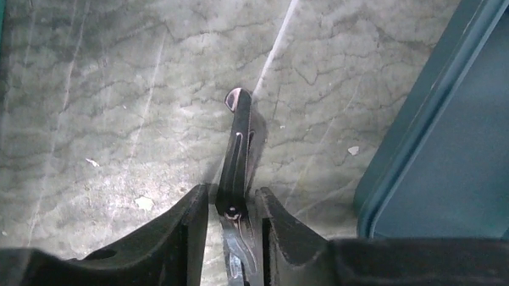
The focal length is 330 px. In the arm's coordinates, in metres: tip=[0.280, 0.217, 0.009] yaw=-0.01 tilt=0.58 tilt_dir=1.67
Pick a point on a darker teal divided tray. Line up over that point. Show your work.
Darker teal divided tray: at (449, 164)
Going straight down, the gripper lands at: (237, 190)
Offset right in the image ≈ 0.092 m
Offset up in the image ≈ 0.014 m
Image right, in the arm's axes = (cos(yaw), sin(yaw)) = (cos(-0.01), sin(-0.01)) = (1.000, -0.010)
Image up, in the arm's axes = (-sin(yaw), cos(yaw)) = (0.010, 1.000)
Move = offset right × image right + offset up × image up = 0.092 × (1.000, -0.010) + 0.014 × (0.010, 1.000) = (0.092, 0.013) m
Goal = tip + move = (0.280, 0.217) + (0.092, 0.013) = (0.372, 0.230) m
Distance to move = √(0.092² + 0.013²) = 0.093 m
Already lined up (within 0.02 m)? 0.093 ≥ 0.02, so no
